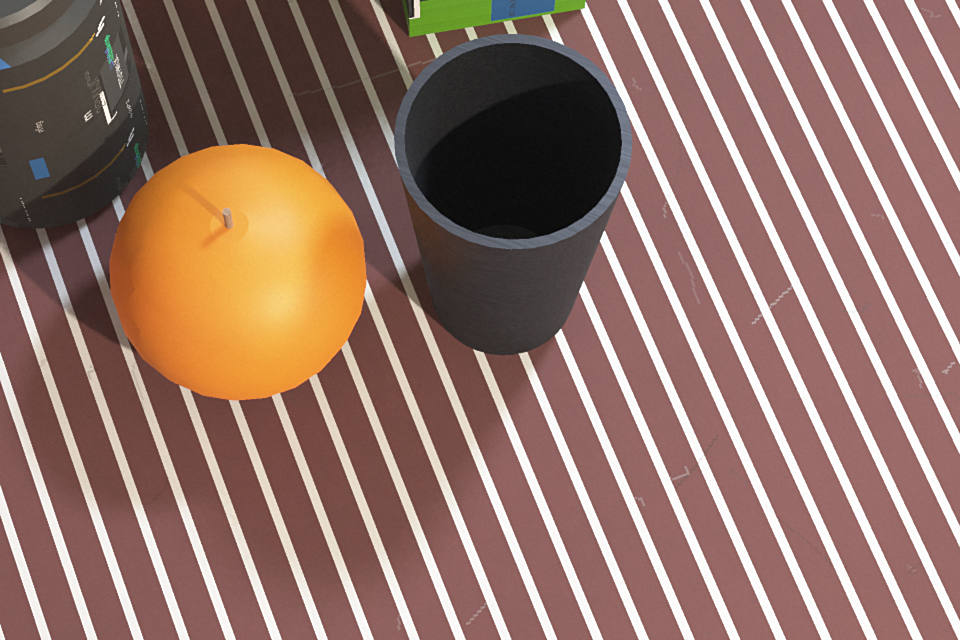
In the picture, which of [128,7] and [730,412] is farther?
[128,7]

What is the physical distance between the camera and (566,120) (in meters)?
0.734

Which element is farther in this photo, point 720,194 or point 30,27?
point 720,194

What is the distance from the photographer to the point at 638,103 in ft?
2.713

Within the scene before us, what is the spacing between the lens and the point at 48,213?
2.589ft

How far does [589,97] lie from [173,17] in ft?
0.624

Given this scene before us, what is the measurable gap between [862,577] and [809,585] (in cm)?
1.7

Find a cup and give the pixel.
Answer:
[511,177]

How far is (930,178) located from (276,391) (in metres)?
0.238

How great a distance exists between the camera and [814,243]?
0.809 meters

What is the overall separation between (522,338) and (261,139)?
0.120 metres

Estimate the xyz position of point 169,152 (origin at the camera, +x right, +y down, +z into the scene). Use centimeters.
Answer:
(-10.6, -5.7, 81.7)

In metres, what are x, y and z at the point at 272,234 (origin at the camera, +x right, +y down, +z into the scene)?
(-0.063, -0.026, 0.727)

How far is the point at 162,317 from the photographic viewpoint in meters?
0.729

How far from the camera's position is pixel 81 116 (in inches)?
29.20

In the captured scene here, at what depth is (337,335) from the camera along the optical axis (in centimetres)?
74.7

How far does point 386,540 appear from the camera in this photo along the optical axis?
76.9 centimetres

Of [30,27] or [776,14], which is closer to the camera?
[30,27]
